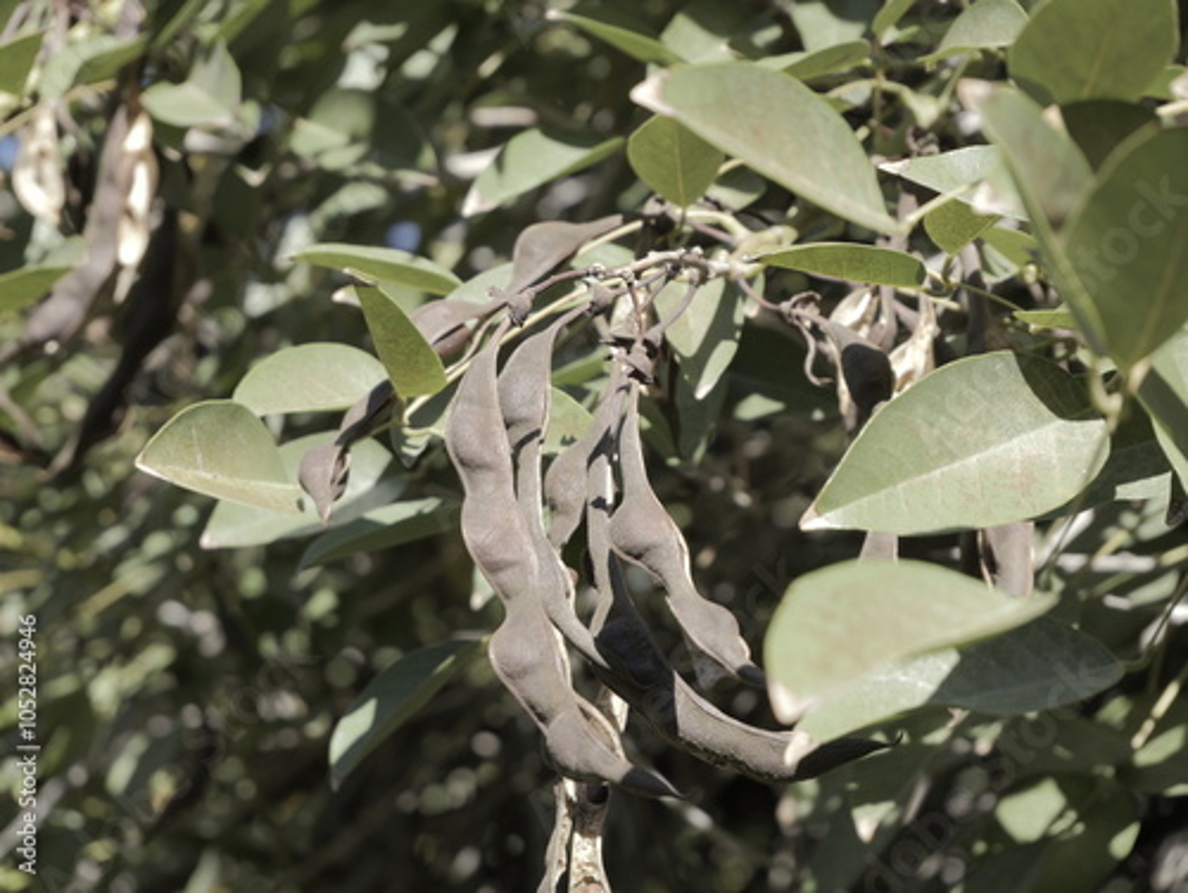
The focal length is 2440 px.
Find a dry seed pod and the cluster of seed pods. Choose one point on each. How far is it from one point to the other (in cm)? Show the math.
Dry seed pod: pixel (523, 590), depth ≈ 65.9 cm
Cluster of seed pods: pixel (614, 537), depth ≈ 66.4 cm
Offset in the image plane ≈ 2.8 cm
Depth offset = 66.4 − 65.9 = 0.5 cm
Distance = √(offset in the image plane² + depth offset²) = √(2.8² + 0.5²) = 2.8 cm
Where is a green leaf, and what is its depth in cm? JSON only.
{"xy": [975, 680], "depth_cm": 63.6}
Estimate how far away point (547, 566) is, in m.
0.655
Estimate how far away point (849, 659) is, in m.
0.521
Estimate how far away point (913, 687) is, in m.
0.621
